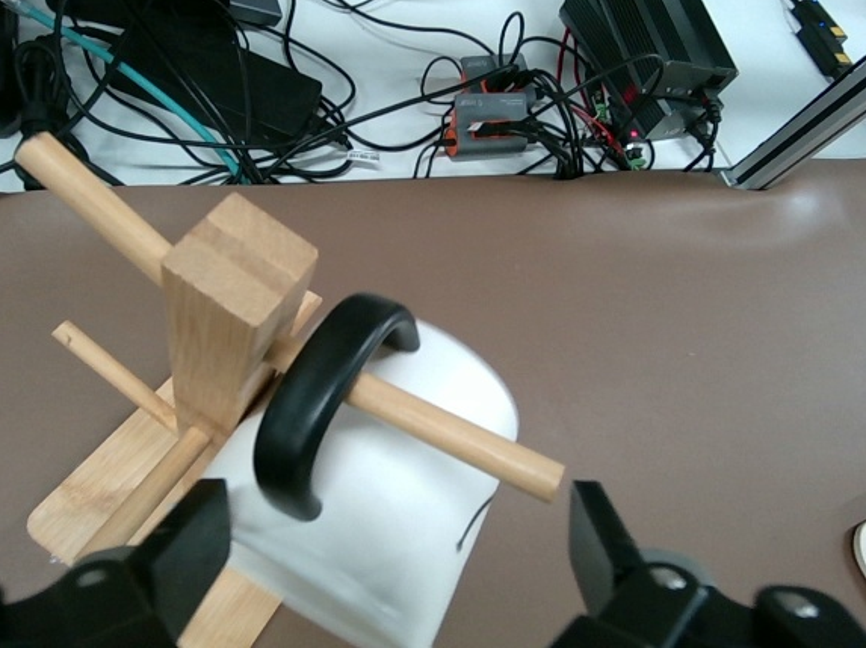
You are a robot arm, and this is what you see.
- For alignment with the cup at (x=380, y=506), how should the TCP move sideways and vertically in the tool frame?
- left: 0.2 inches, up: 0.2 inches
- Is 2 inches more than the distance from the fingertips to the wooden rack at (x=227, y=324)? Reply YES or NO.
- NO
- how far away is the cup at (x=380, y=506) from the camera in this shot
- around 6.3 inches
